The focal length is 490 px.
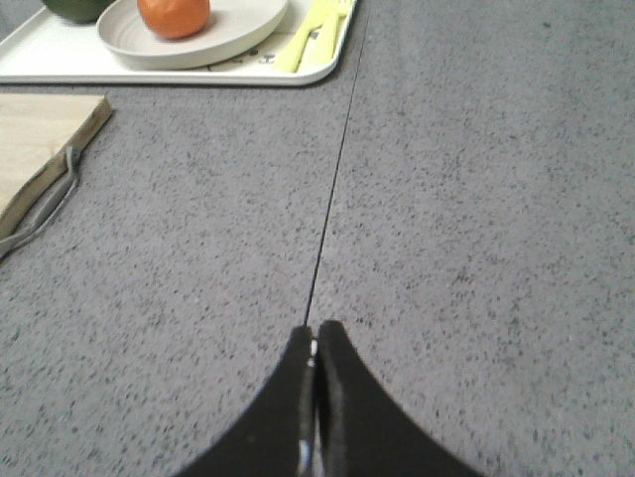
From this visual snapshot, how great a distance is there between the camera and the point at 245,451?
0.067 meters

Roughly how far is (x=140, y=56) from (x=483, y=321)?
0.380 metres

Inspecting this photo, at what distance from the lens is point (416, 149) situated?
1.192 ft

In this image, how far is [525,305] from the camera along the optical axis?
0.265 m

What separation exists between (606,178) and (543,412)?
0.573ft

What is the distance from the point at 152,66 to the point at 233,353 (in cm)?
31.9

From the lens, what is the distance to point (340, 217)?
0.323 m

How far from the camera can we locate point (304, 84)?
1.444 feet

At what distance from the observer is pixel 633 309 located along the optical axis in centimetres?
25.6

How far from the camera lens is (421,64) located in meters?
0.445

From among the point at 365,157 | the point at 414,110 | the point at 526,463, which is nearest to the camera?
the point at 526,463

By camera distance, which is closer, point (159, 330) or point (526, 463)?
point (526, 463)

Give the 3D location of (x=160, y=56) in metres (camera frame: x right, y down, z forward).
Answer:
(-0.141, -0.156, 0.450)

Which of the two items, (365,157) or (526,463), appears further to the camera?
(365,157)

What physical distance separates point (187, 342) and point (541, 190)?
24.1 centimetres

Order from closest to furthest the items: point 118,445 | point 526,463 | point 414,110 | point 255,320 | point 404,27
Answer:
point 526,463, point 118,445, point 255,320, point 414,110, point 404,27

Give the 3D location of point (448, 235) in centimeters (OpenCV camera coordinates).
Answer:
(8.3, 0.5, 30.3)

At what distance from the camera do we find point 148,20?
0.489m

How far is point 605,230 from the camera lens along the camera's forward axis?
294 mm

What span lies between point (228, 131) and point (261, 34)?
126mm

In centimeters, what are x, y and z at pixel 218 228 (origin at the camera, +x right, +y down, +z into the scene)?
(-6.4, 0.1, 32.8)

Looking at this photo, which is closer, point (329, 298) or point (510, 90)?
point (329, 298)

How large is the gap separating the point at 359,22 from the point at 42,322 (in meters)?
0.407
